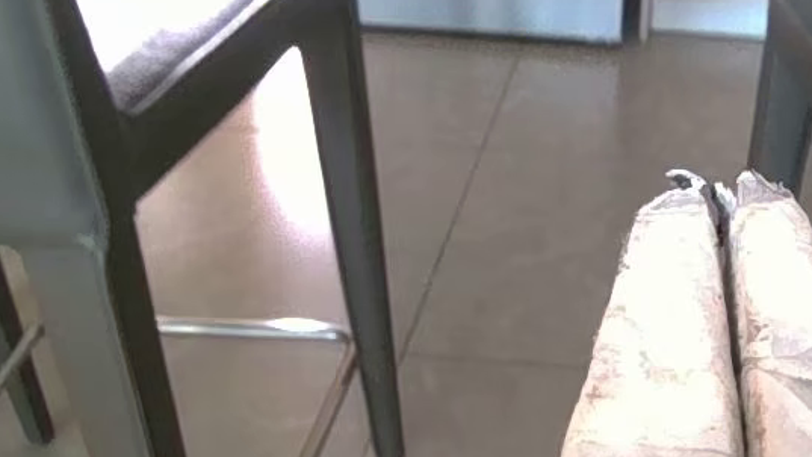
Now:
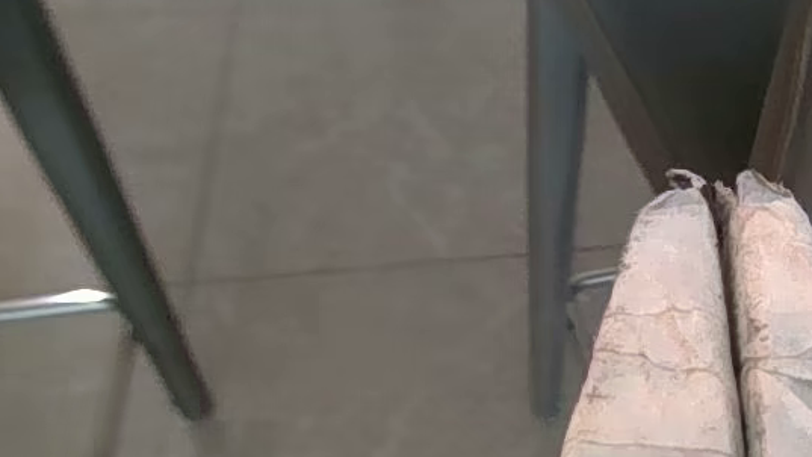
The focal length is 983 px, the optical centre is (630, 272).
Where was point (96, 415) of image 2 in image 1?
[302, 447]
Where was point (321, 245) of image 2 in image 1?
[524, 341]
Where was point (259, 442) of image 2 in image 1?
out of view
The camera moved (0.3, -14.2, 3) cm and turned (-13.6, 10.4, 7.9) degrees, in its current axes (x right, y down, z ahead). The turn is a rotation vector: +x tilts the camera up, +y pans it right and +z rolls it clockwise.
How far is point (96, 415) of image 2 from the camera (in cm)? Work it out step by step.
Same point in image 1: (302, 447)
Lens distortion: small
Corrected for the turn = (302, 447) rotated by (13.6, -10.4, -7.9) degrees = (111, 275)
Disparity in y = 275 − 415 = -140 px
Pixels from centre = 275 − 272 = 3 px
Depth = (focal length × move down − pixels from centre × move ahead) / disparity = (983 × (-14.2) − 3 × 3) / (-140) = (-13958.6 − 9) / (-140) = -13967.6 / (-140) = 99.8 cm
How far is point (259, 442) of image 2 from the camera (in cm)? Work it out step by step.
Same point in image 1: out of view, so can't triangulate
Estimated depth ≈ 97.9 cm
